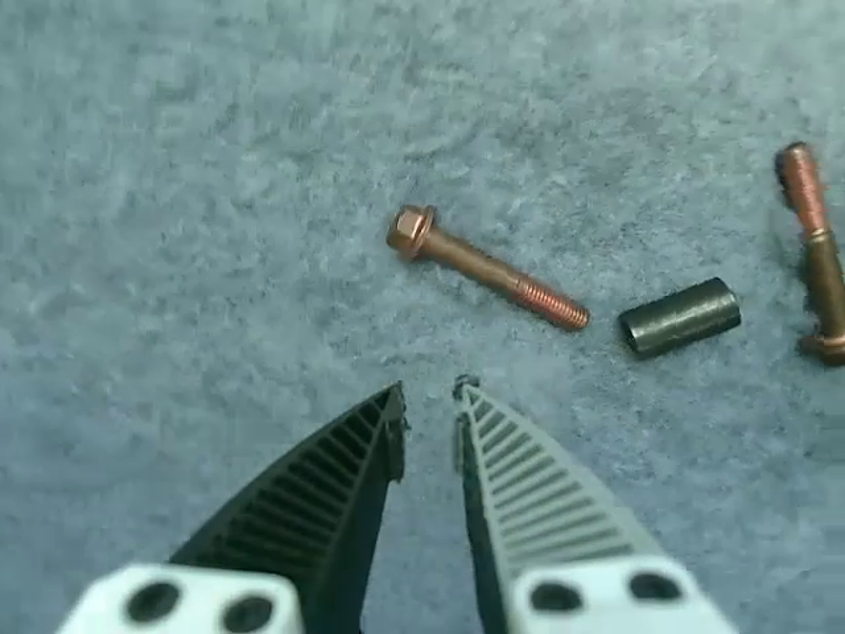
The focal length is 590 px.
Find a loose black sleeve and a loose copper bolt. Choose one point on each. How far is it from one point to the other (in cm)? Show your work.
Loose black sleeve: pixel (680, 317), depth ≈ 19.9 cm
Loose copper bolt: pixel (482, 268), depth ≈ 20.1 cm
Gap in the image plane ≈ 6.8 cm
Depth gap = 20.1 - 19.9 = 0.2 cm
Total distance = sqrt(gap in the image plane^2 + depth gap^2) = sqrt(6.8^2 + 0.2^2) = 6.8 cm
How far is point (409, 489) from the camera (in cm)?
23.5
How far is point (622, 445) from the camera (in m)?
0.228
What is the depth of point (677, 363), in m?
0.216
